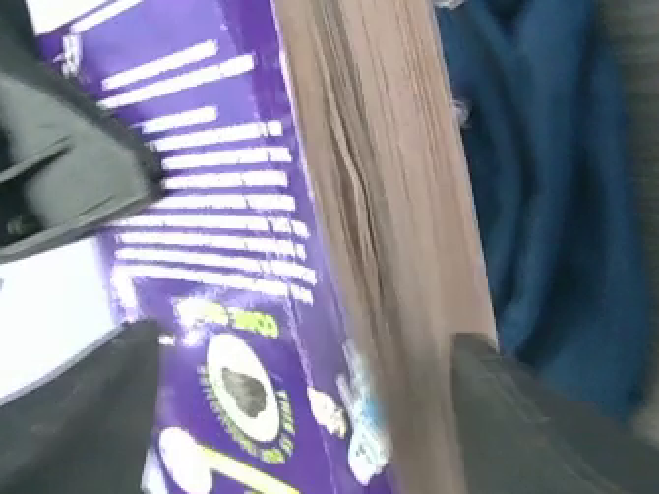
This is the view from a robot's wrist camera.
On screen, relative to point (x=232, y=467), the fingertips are higher.
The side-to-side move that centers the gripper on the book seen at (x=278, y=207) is 0.5 cm to the left.
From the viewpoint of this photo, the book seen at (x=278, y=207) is 15.0 cm away.
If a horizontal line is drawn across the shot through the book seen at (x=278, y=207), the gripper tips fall below it.
